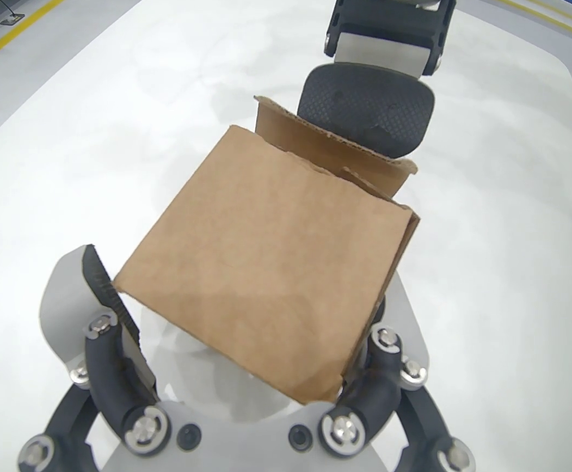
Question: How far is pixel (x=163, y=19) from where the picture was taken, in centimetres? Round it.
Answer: approximately 29 cm

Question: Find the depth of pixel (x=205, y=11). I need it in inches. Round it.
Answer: approximately 12 in

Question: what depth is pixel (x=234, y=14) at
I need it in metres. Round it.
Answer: approximately 0.31 m

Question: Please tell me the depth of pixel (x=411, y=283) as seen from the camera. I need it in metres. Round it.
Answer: approximately 0.19 m

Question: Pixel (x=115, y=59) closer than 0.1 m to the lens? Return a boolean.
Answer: false

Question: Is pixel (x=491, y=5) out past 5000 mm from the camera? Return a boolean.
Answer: false

